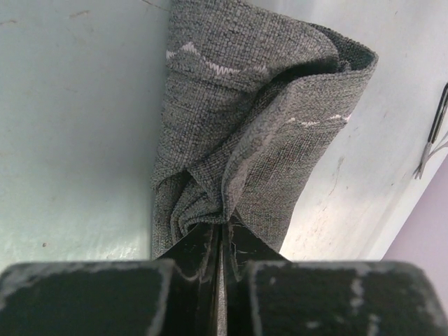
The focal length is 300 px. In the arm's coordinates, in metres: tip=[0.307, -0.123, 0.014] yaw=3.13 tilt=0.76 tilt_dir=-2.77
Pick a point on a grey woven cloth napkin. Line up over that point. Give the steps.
Grey woven cloth napkin: pixel (269, 77)
Going straight down, the gripper lands at: (210, 197)
Gap right in the image ≈ 0.002 m
Gap up in the image ≈ 0.069 m
Image right, in the arm's axes = (cos(yaw), sin(yaw)) = (cos(3.13), sin(3.13)) = (-1.000, 0.012)
Image up, in the arm's axes = (-sin(yaw), cos(yaw)) = (-0.012, -1.000)
Move = gap right × image right + gap up × image up = 0.002 × (-1.000, 0.012) + 0.069 × (-0.012, -1.000) = (-0.003, -0.069) m
New position = tip + move = (0.307, -0.123) + (-0.003, -0.069) = (0.304, -0.192) m
Distance to move = √((-0.003)² + (-0.069)²) = 0.069 m
Lined up before the move (within 0.02 m)? 0.069 ≥ 0.02, so no
